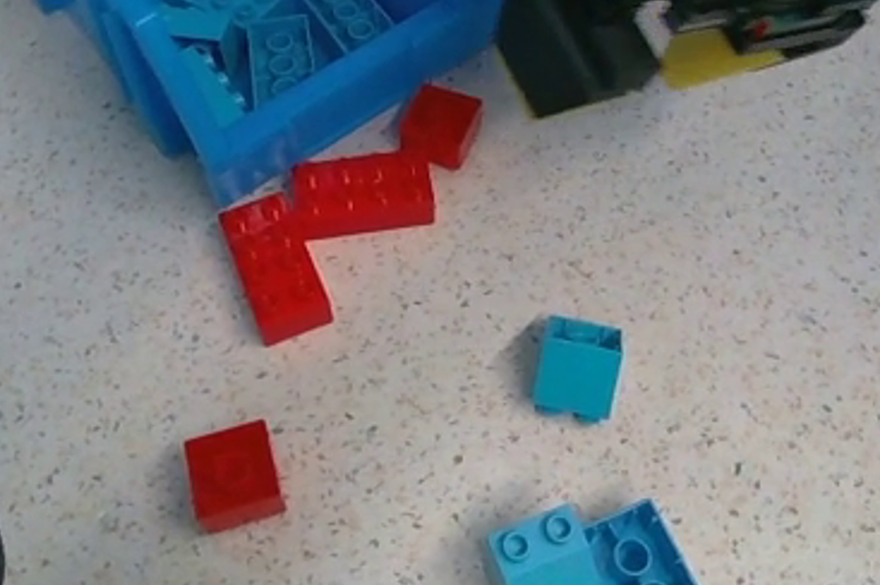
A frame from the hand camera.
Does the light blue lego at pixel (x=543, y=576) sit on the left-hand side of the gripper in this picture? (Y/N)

N

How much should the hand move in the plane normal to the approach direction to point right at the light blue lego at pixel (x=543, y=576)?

right by 1.3 in and down by 7.2 in

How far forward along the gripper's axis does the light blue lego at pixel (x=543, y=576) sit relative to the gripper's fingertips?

6.0 in

